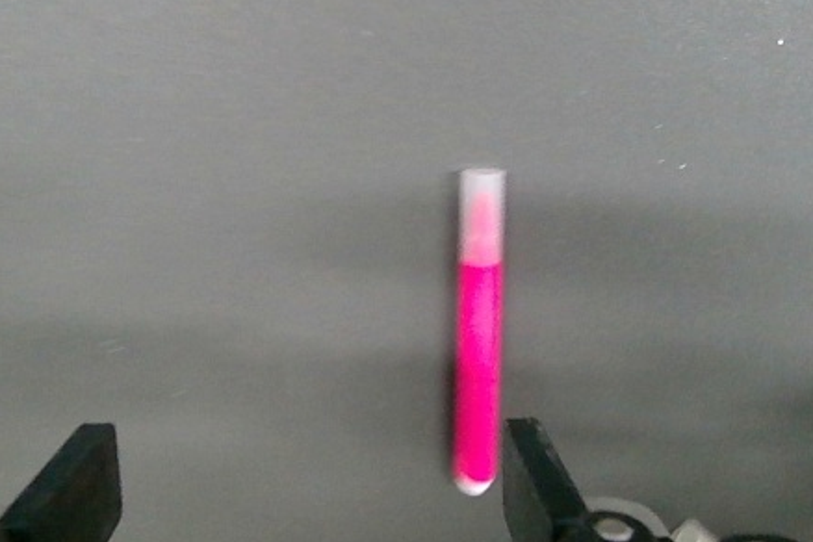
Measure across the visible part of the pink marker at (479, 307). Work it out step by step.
Physical span ≈ 13.5 cm
Edges: (474, 494), (484, 170)
Span in the image = √((484 - 474)² + (494 - 170)²) = 324 px
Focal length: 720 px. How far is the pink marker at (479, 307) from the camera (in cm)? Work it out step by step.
Distance from the camera = focal length · physical span / span in the image = 720 · 13.5 / 324 = 30.0 cm
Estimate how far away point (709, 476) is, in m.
0.308
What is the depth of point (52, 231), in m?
0.276
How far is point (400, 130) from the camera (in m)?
0.273
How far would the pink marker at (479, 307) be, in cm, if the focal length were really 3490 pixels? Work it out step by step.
Distance from the camera = focal length · physical span / span in the image = 3490 · 13.5 / 324 = 145.4 cm
